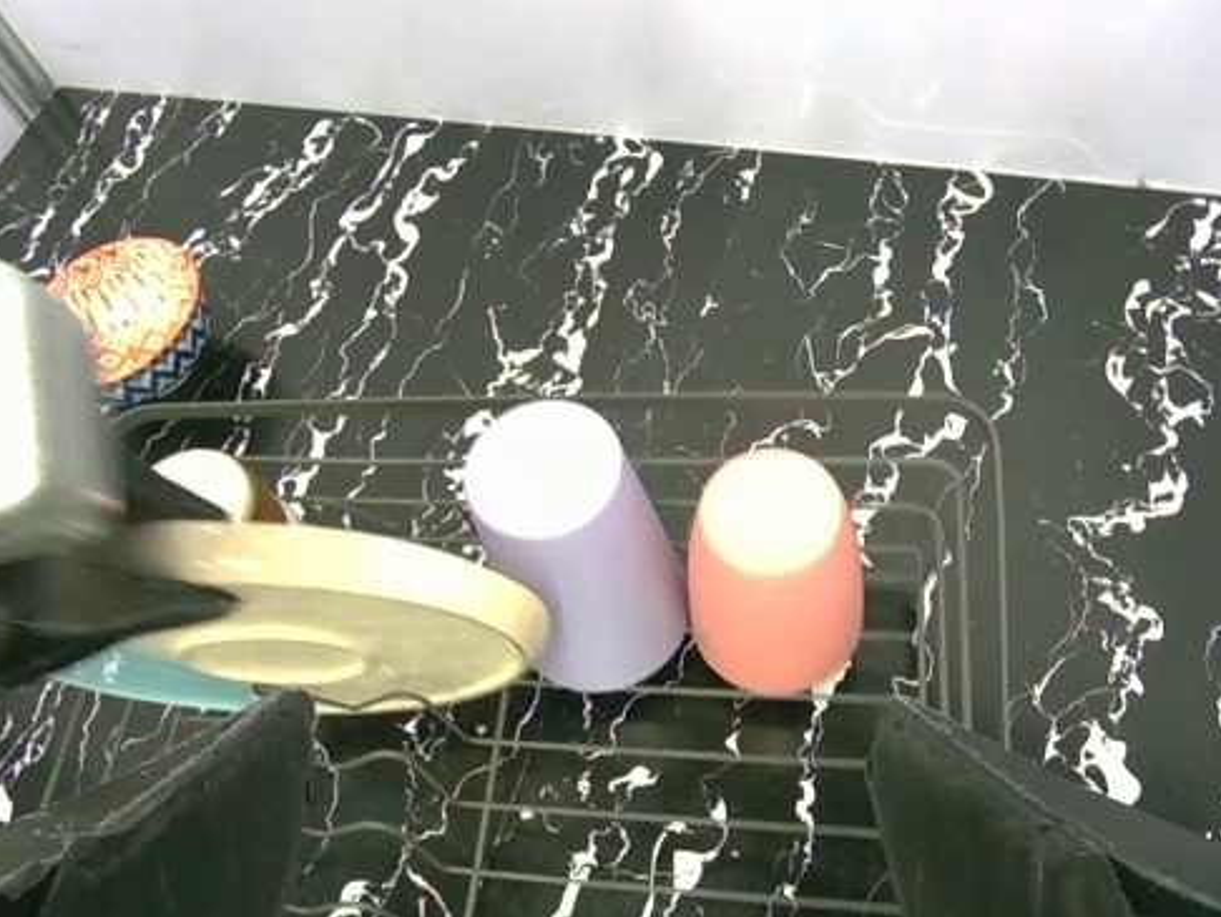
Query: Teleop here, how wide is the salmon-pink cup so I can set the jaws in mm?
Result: 70 mm
